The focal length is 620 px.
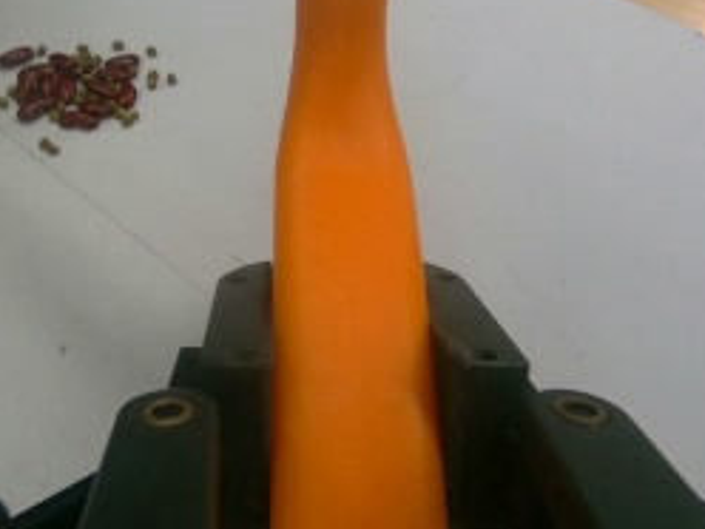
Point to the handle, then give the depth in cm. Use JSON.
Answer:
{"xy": [348, 223], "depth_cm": 9.8}

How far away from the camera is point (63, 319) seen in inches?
7.78

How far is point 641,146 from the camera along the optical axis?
295 millimetres

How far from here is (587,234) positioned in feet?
0.85

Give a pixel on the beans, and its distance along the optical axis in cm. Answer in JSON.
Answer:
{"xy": [75, 83], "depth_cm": 25.7}

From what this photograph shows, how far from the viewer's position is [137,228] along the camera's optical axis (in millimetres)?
223

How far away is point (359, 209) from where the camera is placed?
10.0cm

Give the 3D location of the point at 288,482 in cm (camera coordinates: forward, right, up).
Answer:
(7.7, -0.8, -2.7)

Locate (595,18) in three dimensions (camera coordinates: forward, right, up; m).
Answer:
(0.351, 0.129, 0.132)

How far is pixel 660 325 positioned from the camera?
0.780 ft

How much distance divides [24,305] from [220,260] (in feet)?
0.23

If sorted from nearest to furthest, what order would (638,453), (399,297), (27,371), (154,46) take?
(638,453) → (399,297) → (27,371) → (154,46)

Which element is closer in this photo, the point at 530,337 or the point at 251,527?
the point at 251,527

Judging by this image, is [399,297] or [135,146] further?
[135,146]

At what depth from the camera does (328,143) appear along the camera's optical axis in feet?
0.37

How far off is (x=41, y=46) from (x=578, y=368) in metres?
0.26

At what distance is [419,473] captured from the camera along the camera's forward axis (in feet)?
0.26

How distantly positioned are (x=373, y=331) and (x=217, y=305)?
0.94 inches

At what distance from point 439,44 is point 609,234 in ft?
0.42
